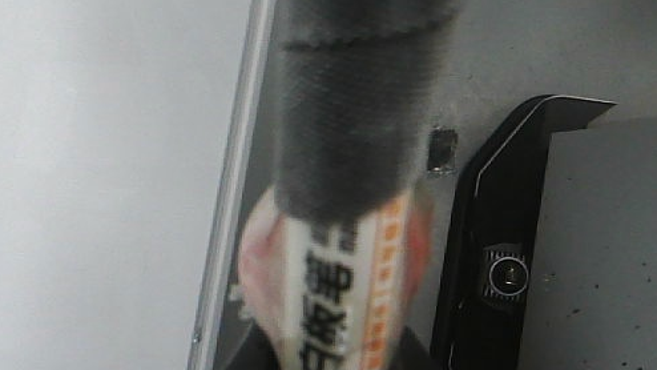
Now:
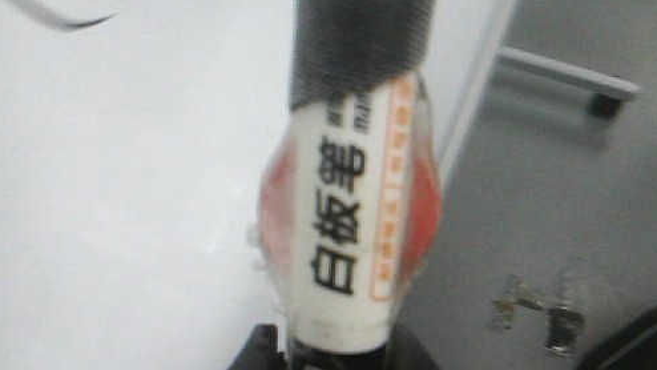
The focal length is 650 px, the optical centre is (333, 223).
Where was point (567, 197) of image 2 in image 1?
hidden
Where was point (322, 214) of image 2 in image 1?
moved
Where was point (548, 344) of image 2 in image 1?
[429, 167]
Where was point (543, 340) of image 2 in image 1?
[424, 165]
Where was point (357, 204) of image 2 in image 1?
moved
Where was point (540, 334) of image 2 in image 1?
[420, 158]
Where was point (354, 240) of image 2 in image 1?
moved
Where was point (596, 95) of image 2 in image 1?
out of view
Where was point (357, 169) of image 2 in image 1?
moved
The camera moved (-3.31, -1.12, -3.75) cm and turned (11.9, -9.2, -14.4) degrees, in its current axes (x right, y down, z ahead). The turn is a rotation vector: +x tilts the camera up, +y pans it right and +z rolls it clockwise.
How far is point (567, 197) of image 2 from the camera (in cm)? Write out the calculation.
Match in image 1: hidden, so can't triangulate
Depth by eye ≈ 113.7 cm
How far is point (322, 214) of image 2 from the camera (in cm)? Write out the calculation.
Match in image 1: it moved, so can't triangulate
Depth by eye ≈ 9.1 cm
